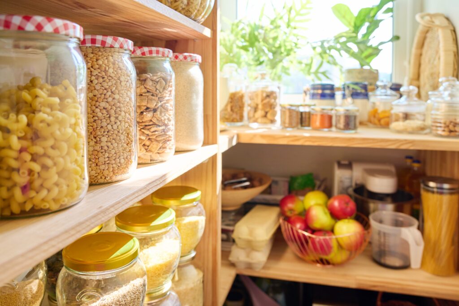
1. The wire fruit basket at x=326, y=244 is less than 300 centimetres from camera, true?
yes
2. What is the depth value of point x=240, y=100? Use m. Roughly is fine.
2.04 metres
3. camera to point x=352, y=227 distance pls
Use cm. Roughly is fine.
178 centimetres
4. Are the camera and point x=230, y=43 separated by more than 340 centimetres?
no
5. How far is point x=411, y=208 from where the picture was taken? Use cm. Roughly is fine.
199 centimetres
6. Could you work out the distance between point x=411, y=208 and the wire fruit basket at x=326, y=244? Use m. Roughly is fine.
0.40 metres
